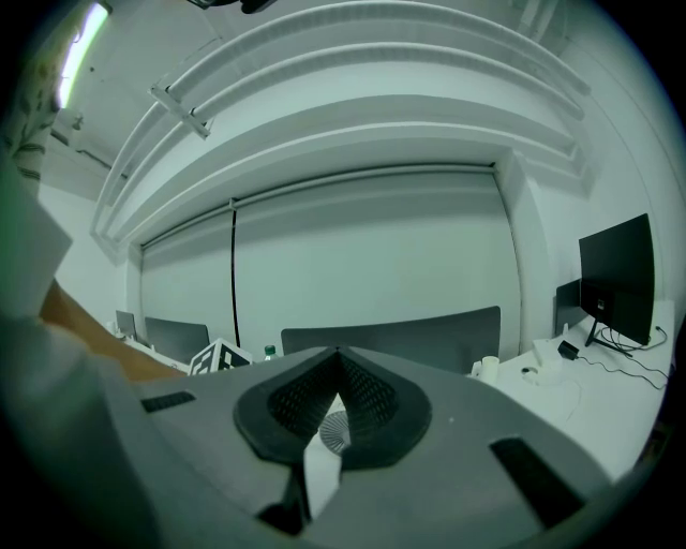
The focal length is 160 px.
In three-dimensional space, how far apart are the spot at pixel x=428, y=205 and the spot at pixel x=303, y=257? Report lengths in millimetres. ~724 millimetres
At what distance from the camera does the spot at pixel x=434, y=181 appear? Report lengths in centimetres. 78 centimetres from the camera.
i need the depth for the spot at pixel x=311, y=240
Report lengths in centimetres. The spot at pixel x=311, y=240 sits about 85 centimetres away.
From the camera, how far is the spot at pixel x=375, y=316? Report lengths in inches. Its depth is about 30 inches.
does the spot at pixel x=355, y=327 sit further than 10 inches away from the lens Yes.
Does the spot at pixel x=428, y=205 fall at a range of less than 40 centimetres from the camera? No.
